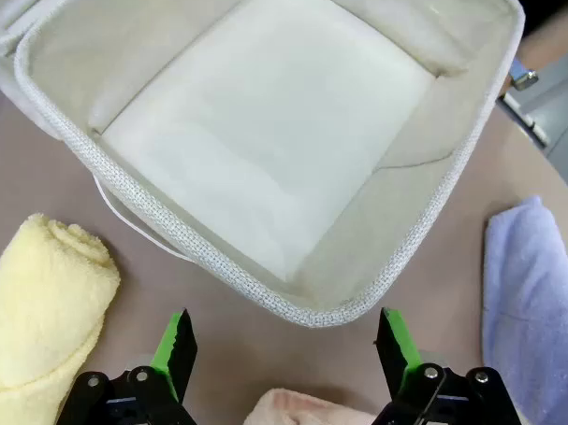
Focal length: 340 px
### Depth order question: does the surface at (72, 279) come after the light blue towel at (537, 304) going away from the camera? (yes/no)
no

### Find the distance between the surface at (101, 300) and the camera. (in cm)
18.9 cm

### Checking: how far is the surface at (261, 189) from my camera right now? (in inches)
10.3 in

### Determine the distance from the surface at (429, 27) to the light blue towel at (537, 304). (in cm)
25.5 cm

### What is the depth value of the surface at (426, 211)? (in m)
0.127 m

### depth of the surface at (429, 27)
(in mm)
261 mm

